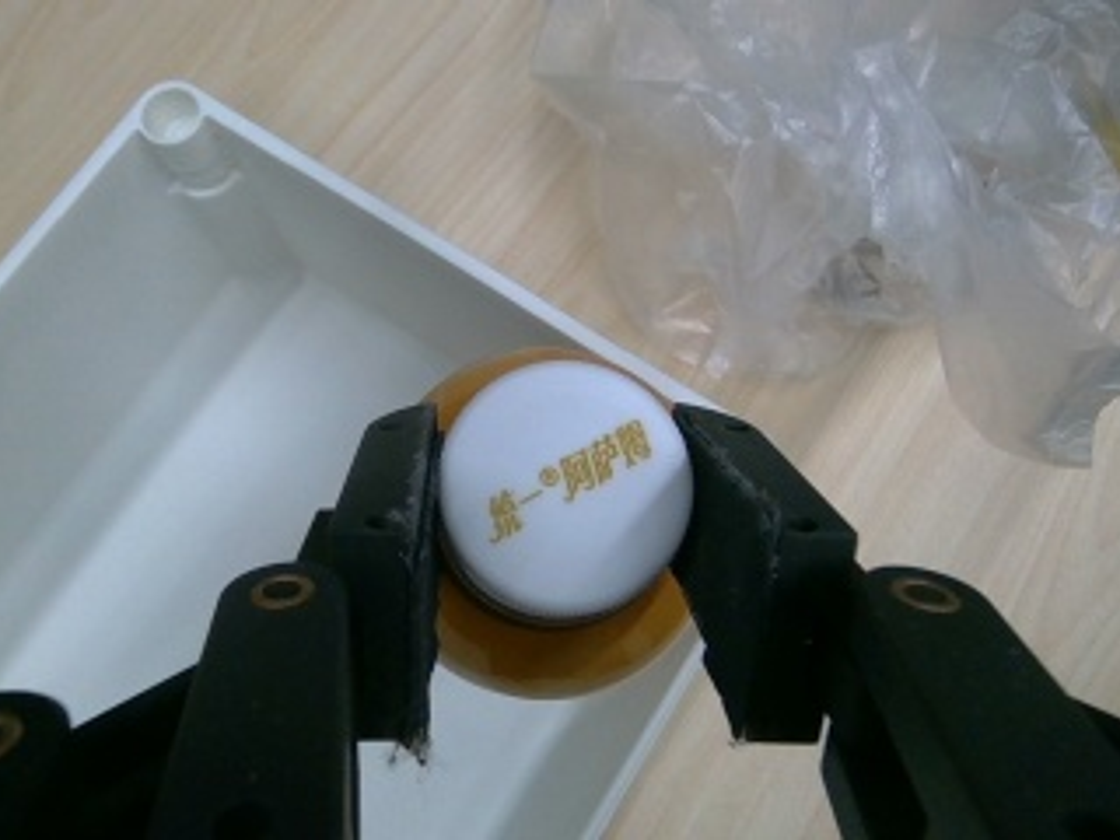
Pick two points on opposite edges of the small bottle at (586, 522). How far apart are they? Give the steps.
Physical span ≈ 2.9 cm
Edges: (445, 528), (686, 518)
Apparent span = √((686 − 445)² + (528 − 518)²) = 241 px
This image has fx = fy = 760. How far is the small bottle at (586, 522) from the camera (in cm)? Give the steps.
Distance from the camera = focal length × physical span / apparent span = 760 × 2.9 / 241 = 9.1 cm
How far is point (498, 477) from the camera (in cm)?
9.1
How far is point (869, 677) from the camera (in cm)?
6.5
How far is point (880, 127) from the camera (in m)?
0.202
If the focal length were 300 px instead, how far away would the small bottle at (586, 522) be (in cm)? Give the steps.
Distance from the camera = focal length × physical span / apparent span = 300 × 2.9 / 241 = 3.6 cm
